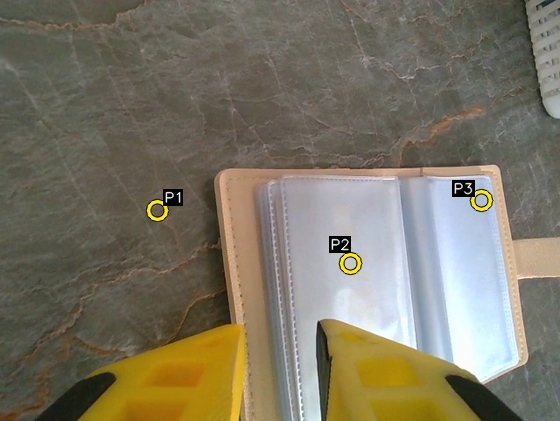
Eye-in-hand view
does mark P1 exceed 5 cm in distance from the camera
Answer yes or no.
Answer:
yes
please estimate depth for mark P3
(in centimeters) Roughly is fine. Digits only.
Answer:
17
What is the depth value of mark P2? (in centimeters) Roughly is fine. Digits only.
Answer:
12
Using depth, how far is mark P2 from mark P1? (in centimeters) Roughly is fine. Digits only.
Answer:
7
